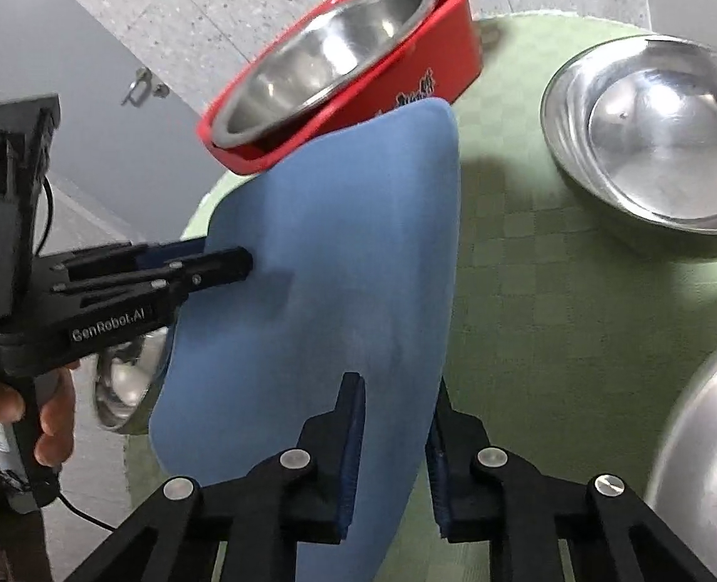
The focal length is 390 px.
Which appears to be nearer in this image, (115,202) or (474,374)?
(474,374)

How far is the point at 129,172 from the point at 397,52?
54.09 inches

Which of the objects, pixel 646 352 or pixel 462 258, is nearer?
pixel 646 352

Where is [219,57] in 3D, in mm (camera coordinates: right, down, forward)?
(-344, -552, 765)

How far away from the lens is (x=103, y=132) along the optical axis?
1020 millimetres

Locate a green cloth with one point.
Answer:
[553,312]

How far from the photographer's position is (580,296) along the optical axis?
154mm

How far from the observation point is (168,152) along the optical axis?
3.666ft

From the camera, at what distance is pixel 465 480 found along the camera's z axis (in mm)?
71

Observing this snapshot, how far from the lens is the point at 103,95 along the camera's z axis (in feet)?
2.88

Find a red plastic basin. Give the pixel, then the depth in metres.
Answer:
(434, 56), 0.212 metres

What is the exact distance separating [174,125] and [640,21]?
128.0cm

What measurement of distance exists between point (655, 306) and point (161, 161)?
1376mm

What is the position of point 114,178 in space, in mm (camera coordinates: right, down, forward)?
(-943, -423, 1226)

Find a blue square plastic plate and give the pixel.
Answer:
[334,262]

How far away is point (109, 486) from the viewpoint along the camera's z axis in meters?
1.21

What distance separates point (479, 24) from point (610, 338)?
30.8cm

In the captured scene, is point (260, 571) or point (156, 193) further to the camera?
point (156, 193)

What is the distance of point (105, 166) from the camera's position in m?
1.17

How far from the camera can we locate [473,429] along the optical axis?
87 mm
